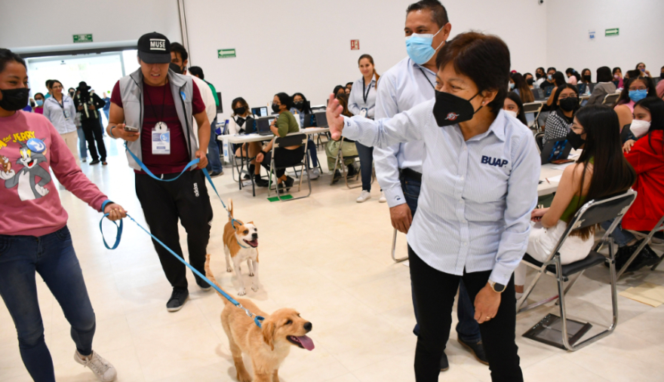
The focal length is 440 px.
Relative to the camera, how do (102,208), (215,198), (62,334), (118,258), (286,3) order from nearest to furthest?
(102,208)
(62,334)
(118,258)
(215,198)
(286,3)

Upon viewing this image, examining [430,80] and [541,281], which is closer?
[430,80]

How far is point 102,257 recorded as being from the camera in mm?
4082

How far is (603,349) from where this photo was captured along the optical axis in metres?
2.27

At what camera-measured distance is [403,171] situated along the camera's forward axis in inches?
87.1

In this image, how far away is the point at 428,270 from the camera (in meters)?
1.44

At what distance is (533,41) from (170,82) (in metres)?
14.6

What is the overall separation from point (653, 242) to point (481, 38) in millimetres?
3342

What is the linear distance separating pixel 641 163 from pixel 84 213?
19.2ft

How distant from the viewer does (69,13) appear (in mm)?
10453

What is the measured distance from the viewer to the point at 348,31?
38.7 feet

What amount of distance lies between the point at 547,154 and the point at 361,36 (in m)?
9.53

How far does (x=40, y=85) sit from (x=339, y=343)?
13318mm

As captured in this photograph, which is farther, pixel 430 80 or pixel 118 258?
pixel 118 258

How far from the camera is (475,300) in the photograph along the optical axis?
4.54 ft

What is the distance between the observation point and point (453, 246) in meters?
1.37

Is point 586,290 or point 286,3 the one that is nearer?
point 586,290

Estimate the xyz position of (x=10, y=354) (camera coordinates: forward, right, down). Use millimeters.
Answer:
(2549, -1856, 944)

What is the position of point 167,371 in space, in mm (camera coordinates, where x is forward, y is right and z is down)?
(2318, -865, 950)

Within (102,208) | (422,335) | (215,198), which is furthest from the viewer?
(215,198)

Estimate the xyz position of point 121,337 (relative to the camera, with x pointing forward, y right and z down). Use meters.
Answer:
(2.69, -1.28, 0.89)

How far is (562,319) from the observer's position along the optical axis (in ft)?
7.36

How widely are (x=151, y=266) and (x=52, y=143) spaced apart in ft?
6.97
